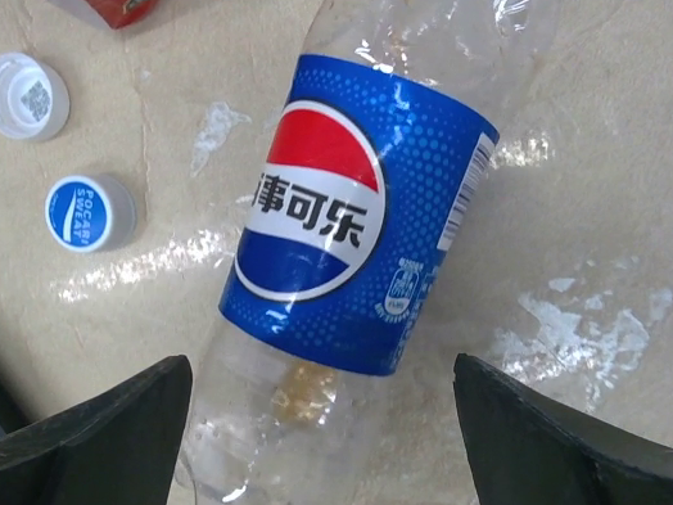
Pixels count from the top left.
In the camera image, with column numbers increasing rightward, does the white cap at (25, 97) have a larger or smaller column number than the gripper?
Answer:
Smaller
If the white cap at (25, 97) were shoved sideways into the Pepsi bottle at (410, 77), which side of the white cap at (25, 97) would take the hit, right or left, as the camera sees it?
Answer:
Right
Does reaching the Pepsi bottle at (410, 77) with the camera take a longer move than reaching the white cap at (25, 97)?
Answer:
No
